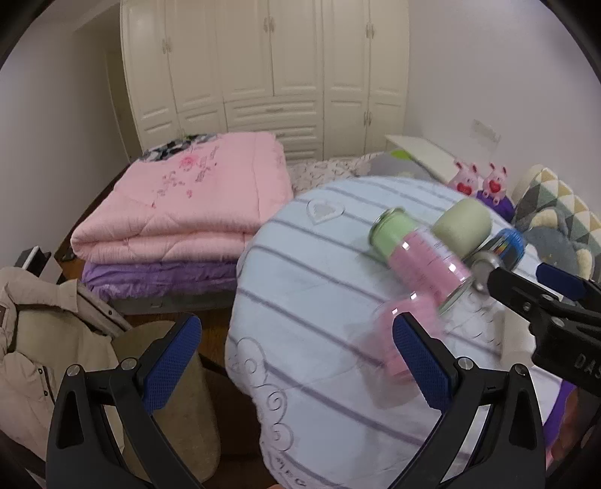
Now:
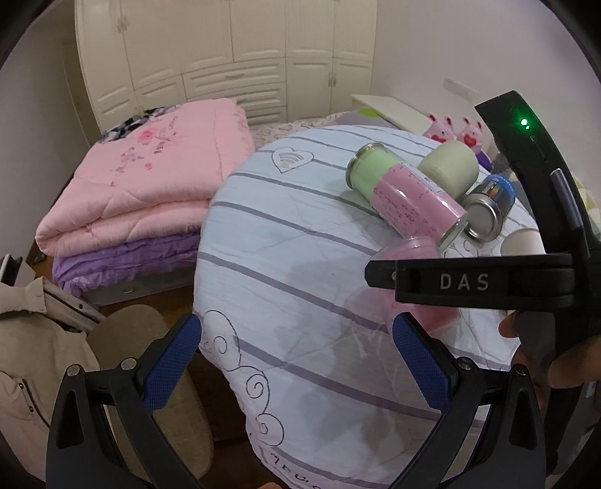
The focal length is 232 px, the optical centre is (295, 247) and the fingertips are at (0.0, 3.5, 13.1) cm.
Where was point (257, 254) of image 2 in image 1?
[287, 295]
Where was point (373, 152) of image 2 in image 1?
[393, 217]
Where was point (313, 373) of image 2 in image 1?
[323, 395]
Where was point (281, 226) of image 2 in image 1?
[310, 274]
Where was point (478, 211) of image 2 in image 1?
[484, 268]
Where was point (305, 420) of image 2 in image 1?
[312, 430]
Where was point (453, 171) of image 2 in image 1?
[466, 230]
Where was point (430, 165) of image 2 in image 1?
[445, 225]
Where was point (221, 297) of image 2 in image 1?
[254, 327]
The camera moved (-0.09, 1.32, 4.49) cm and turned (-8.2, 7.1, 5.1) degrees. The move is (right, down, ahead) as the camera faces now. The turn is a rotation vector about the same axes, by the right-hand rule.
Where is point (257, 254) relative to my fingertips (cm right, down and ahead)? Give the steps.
In image 1: (287, 295)
Lens distortion: small
Corrected for the turn = (287, 295) rotated by (8.2, -7.1, -5.1) degrees = (261, 263)
Shift in y = 263 - 254 = 9 px, too small to triangulate
Depth by eye: about 21.5 cm
Right of the camera = (x - centre x) * depth / focal length = (257 - 295) * 21.5 / 232 = -3.5 cm
Down from the camera = (y - centre y) * depth / focal length = (254 - 247) * 21.5 / 232 = 0.6 cm
Offset = (right, down, depth) - fingertips = (-3.5, 0.6, 21.5) - (0.0, 3.5, 13.1) = (-3.5, -2.9, 8.4) cm
If I closed now, would that point be between the fingertips? no
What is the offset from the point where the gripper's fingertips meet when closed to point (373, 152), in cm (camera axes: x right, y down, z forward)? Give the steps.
In image 1: (393, 217)
Lens distortion: too large to triangulate
Depth by eye: about 22.5 cm
Right of the camera: about 8.3 cm
Down from the camera: about -10.3 cm
Offset = (right, down, depth) - fingertips = (8.3, -10.3, 22.5) - (0.0, 3.5, 13.1) = (8.3, -13.8, 9.4) cm
If I closed now, would that point be between the fingertips? no
